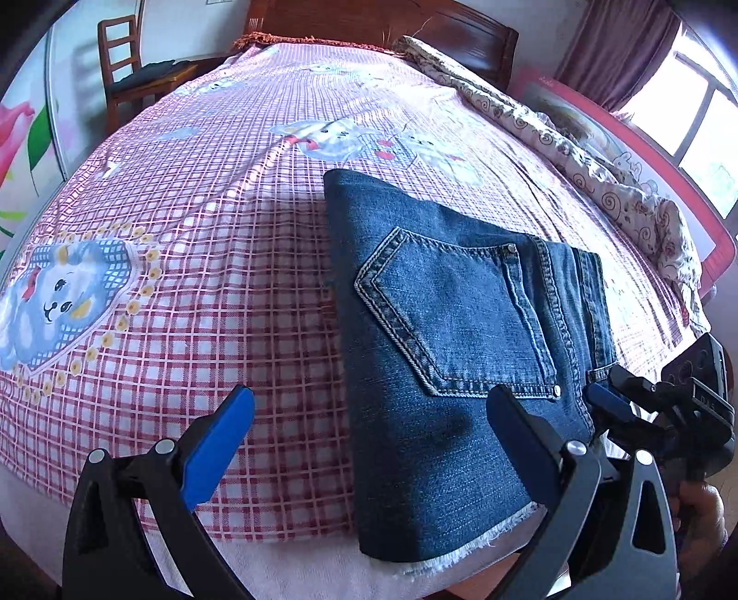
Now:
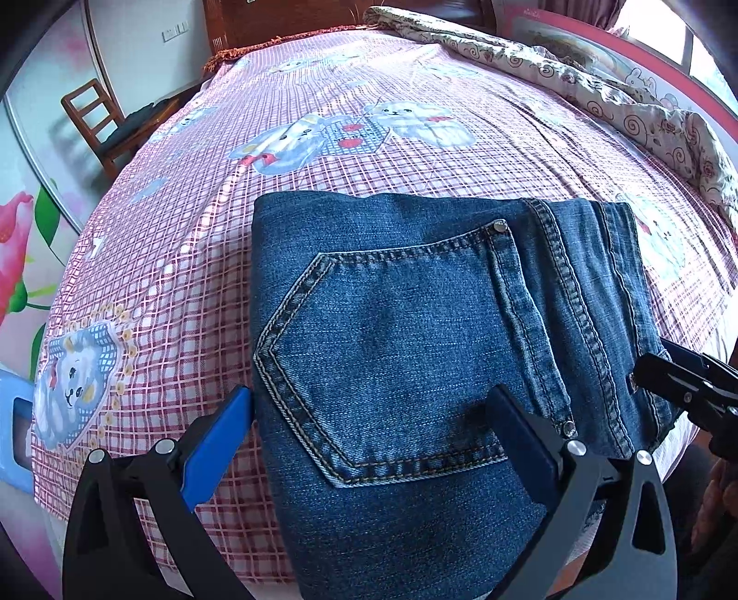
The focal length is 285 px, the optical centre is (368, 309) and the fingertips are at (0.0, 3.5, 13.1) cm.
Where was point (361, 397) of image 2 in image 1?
[444, 327]
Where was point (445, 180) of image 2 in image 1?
[462, 208]
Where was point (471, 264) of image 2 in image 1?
[492, 268]
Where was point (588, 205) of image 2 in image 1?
[570, 249]
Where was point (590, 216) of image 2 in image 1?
[571, 257]
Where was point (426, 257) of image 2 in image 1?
[465, 255]
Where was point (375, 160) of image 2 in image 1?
[407, 176]
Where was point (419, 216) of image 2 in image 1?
[457, 227]
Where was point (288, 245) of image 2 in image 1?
[374, 212]
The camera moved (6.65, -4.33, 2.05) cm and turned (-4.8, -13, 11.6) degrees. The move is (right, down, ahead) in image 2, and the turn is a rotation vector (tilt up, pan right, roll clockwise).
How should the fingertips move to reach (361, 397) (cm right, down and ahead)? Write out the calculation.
In image 1: (444, 327)
Lens distortion: small
Without the rotation = (444, 327) rotated by (4.8, 13, -11.6) degrees = (519, 280)
Parallax in x = 519 - 361 = 158 px
Pixels from centre = 519 - 368 = 151 px
Depth = (focal length · move right - pixels from centre · move ahead) / parallax = (285 · 6.65 - 151 · 2.05) / 158 = (1895.25 - 309.55) / 158 = 1585.7 / 158 = 10.0 cm
Right of the camera = (x - centre x) · depth / focal length = (361 - 368) · 10.0 / 285 = -0.2 cm
Down from the camera = (y - centre y) · depth / focal length = (397 - 309) · 10.0 / 285 = 3.1 cm
Offset = (right, down, depth) - fingertips = (-0.2, 3.1, 10.0) - (0.0, 3.5, 13.1) = (-0.2, -0.4, -3.1) cm
Between the fingers? maybe
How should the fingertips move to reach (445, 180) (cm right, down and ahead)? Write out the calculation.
In image 1: (462, 208)
Lens distortion: noticeable, but triangulation still works here
Without the rotation = (462, 208) rotated by (4.8, 13, -11.6) degrees = (517, 141)
Parallax in x = 517 - 445 = 72 px
Pixels from centre = 517 - 368 = 149 px
Depth = (focal length · move right - pixels from centre · move ahead) / parallax = (285 · 6.65 - 149 · 2.05) / 72 = (1895.25 - 305.45) / 72 = 1589.8 / 72 = 22.1 cm
Right of the camera ≈ 6.7 cm
Down from the camera ≈ -11.1 cm
Offset = (right, down, depth) - fingertips = (6.7, -11.1, 22.1) - (0.0, 3.5, 13.1) = (6.7, -14.6, 9.0) cm
Between the fingers? no
